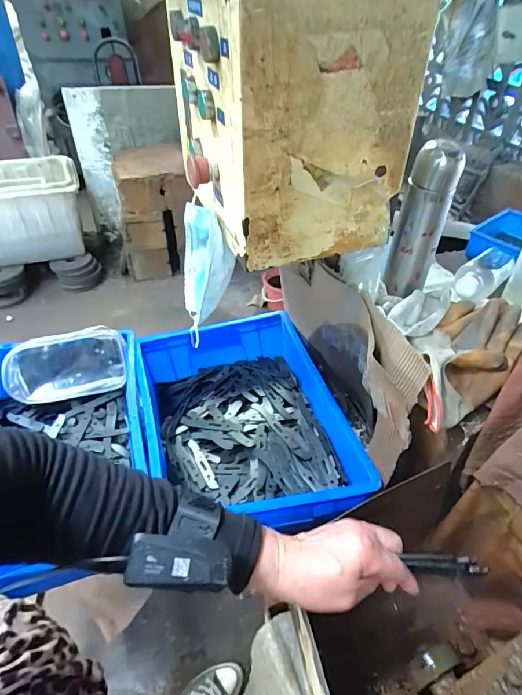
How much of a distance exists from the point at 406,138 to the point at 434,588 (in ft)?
1.922

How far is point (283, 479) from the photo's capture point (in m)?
0.664

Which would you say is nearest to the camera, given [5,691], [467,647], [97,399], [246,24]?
[5,691]

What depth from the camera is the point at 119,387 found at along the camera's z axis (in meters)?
0.827

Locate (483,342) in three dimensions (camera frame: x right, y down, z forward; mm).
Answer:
(288, -6, 542)

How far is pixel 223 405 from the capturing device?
0.819 metres

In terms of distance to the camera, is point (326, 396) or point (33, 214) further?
point (33, 214)

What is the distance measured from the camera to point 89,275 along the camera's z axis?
2213 mm

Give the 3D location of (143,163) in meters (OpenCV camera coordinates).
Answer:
(-0.533, -0.848, 2.000)

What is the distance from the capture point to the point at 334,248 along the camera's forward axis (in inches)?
20.89

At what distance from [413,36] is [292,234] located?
22.5 centimetres

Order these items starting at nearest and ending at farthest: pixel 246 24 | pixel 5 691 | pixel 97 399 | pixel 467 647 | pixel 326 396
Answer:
pixel 5 691 < pixel 246 24 < pixel 467 647 < pixel 326 396 < pixel 97 399

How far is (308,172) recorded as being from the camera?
446mm

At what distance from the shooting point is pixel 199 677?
1.035 metres

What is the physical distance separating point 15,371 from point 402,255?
0.670m

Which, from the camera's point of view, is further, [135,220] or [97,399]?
[135,220]

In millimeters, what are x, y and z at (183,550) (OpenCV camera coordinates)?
(-53, 143, 316)

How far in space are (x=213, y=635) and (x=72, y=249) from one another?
70.36 inches

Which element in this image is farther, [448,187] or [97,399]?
[97,399]

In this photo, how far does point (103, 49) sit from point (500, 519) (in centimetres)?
281.3

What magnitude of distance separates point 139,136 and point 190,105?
1.791 metres

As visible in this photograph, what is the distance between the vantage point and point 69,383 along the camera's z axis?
799 mm

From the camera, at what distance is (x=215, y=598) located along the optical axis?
1.176 meters
